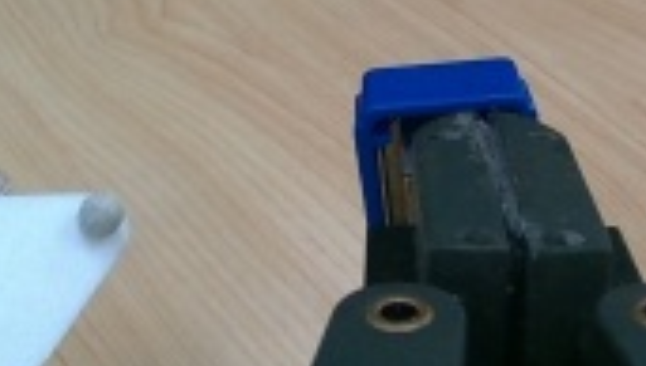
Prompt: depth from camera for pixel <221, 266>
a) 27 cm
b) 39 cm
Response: a

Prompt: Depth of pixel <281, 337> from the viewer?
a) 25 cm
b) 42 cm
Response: a

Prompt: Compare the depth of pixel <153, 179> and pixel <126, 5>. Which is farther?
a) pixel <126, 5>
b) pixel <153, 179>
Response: a

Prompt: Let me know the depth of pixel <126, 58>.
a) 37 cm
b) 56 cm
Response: a

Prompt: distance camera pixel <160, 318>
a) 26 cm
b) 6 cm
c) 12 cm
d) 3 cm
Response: a

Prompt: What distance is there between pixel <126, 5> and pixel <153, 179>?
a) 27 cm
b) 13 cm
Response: b

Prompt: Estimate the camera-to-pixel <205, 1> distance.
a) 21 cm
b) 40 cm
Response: b

